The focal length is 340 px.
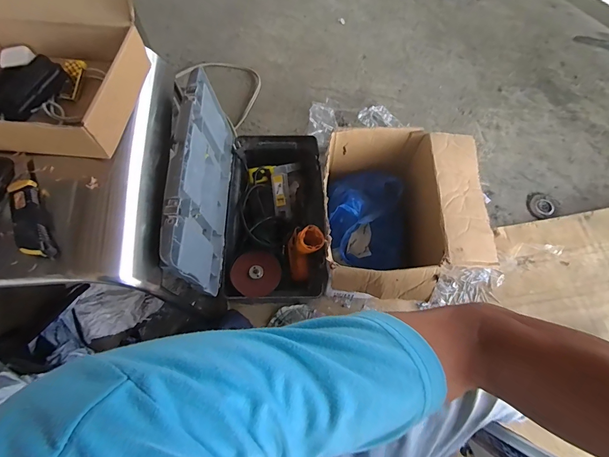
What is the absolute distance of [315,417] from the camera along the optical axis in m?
0.19

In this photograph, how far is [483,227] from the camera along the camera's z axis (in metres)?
0.67

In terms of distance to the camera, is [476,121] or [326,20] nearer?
[476,121]

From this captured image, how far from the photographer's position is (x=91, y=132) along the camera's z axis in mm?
466

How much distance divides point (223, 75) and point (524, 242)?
3.369 feet

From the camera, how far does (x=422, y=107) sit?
1104mm

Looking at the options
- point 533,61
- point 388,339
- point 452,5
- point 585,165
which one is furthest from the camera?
point 452,5

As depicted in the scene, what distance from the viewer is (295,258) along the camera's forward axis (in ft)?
2.58

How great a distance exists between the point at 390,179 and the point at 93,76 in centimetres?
61.2

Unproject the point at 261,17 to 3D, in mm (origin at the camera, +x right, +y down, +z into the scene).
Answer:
(-155, -767, 1257)

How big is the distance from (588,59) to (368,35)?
30.10 inches

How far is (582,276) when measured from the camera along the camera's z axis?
0.86m

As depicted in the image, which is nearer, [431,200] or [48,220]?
[48,220]

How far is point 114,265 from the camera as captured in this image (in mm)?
496

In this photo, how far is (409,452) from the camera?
429 millimetres

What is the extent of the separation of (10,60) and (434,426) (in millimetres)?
846

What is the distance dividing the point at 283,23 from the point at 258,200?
80.2cm

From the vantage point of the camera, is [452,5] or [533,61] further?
[452,5]

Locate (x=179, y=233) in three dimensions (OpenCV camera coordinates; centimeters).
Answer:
(-19.6, 0.7, 54.1)

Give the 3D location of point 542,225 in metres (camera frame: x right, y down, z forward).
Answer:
(0.633, -0.008, 0.918)

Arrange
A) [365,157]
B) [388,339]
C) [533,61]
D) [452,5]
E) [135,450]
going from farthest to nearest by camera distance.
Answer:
[452,5] > [533,61] > [365,157] > [388,339] > [135,450]

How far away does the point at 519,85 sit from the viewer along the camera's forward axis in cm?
113.2

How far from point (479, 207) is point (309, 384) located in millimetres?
618
